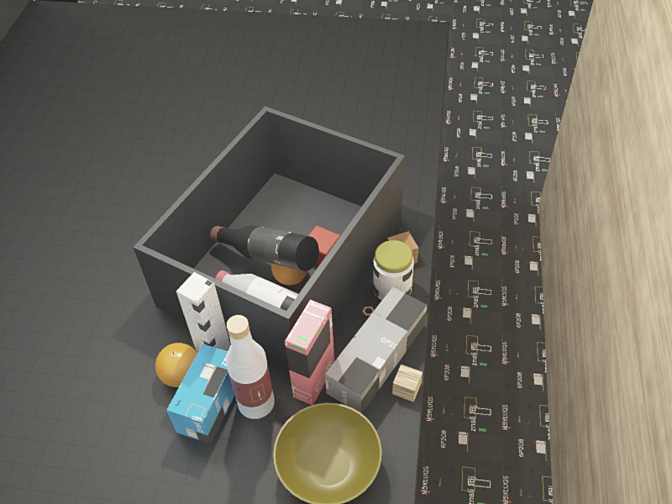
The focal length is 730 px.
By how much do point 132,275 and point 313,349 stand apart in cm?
46.2

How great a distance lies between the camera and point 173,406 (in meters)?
1.121

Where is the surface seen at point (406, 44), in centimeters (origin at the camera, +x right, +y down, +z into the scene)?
(17.4, -51.4, 181.8)

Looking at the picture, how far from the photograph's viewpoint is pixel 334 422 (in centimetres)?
115.8

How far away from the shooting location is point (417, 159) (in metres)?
1.559

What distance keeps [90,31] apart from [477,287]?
127.1cm

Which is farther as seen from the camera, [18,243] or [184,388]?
[18,243]

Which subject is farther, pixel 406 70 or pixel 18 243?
pixel 406 70

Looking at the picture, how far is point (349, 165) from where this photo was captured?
1404 millimetres

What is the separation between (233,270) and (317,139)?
0.967 ft

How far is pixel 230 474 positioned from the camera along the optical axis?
113.2 cm

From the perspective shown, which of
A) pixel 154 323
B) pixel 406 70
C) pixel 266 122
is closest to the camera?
pixel 154 323

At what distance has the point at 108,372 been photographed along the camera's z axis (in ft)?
4.110

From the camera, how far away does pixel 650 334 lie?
1.143m

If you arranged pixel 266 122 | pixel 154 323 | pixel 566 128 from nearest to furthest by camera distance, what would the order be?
pixel 154 323 < pixel 266 122 < pixel 566 128

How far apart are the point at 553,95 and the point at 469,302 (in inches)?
39.63

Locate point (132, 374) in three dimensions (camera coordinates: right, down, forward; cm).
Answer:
(-34.6, 20.8, 124.9)

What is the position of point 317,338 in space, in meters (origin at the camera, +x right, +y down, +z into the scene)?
(-0.027, 0.131, 1.104)

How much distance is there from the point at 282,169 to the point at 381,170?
0.813 ft

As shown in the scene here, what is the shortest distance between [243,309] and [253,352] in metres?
0.110

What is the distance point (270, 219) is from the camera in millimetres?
1459

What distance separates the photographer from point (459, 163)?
2480 millimetres
